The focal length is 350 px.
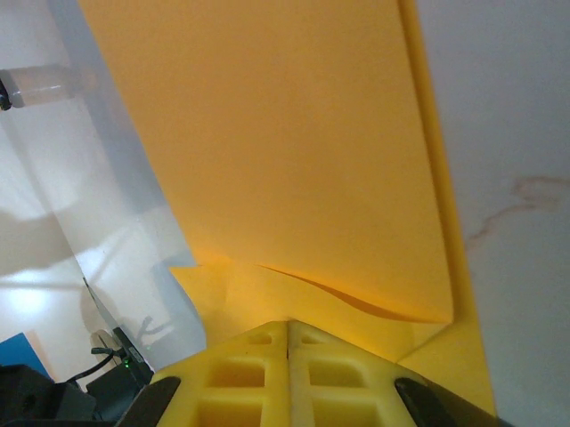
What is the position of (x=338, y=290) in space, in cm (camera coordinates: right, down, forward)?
(1.2, 1.7, 7.7)

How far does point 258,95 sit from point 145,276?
205 mm

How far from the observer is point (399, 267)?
0.198 feet

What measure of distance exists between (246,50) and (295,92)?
0.57 inches

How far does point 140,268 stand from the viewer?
244mm

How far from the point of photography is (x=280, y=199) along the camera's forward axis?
0.078 m

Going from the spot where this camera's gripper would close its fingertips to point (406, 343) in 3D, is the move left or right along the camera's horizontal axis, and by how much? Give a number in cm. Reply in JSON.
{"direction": "right", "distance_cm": 2.2}

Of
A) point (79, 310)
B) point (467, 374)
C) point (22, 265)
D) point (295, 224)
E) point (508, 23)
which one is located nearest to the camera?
point (508, 23)

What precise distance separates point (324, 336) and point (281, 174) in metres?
0.039

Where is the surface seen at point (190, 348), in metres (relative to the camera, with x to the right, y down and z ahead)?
(-0.062, 0.090, 0.232)

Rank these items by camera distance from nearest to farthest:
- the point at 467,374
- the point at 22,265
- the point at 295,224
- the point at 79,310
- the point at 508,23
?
the point at 508,23 → the point at 467,374 → the point at 295,224 → the point at 22,265 → the point at 79,310

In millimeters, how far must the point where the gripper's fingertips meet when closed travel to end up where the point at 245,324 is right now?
24

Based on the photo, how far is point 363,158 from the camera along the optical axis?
0.056 meters

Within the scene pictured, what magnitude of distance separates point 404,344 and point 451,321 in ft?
0.042

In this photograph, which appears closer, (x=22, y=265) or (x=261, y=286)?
(x=261, y=286)

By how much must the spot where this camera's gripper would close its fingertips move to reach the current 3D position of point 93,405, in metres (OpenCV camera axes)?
(-0.086, 0.052, 0.061)

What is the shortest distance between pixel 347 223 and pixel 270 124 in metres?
0.025

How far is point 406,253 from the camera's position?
58 mm

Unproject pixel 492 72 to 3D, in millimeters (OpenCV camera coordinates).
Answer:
(23, -15, 38)

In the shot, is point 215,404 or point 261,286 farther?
point 261,286

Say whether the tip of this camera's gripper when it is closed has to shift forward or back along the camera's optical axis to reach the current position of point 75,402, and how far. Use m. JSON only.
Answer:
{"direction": "forward", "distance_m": 0.051}

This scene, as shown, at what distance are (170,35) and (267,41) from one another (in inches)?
1.41

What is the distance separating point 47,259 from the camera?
2.115 feet

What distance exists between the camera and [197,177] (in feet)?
0.338

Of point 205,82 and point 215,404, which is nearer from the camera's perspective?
point 215,404

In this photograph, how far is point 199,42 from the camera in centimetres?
7.7

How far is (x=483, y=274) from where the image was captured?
48 millimetres
